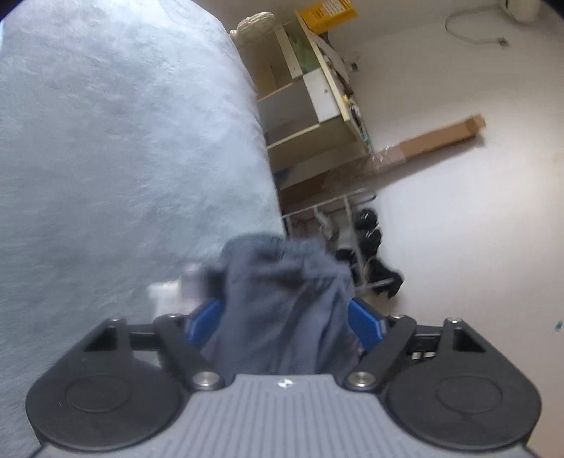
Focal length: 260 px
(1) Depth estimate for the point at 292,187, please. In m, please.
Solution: 1.448 m
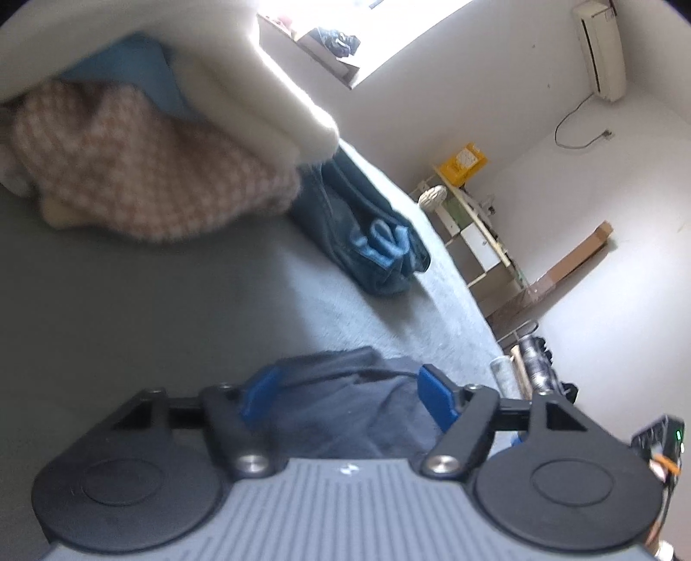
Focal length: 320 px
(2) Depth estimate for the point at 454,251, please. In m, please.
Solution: 1.729 m
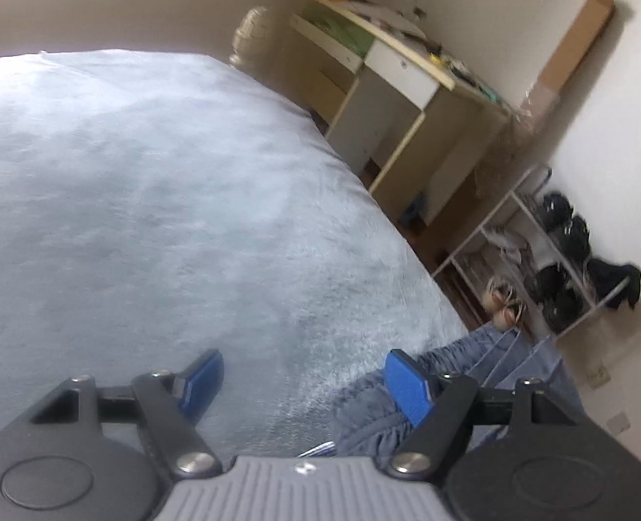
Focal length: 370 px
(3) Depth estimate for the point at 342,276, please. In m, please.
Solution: 0.412 m
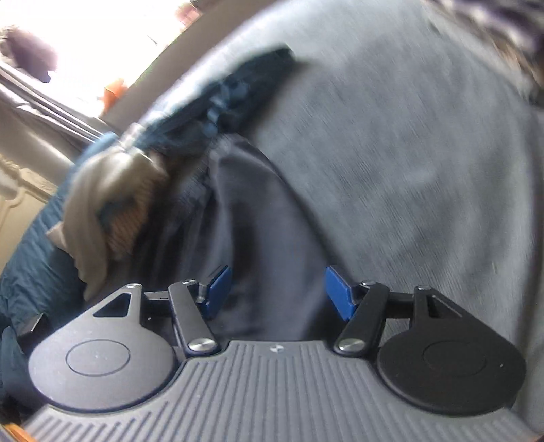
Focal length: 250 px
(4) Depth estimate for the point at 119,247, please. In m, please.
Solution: 0.475 m
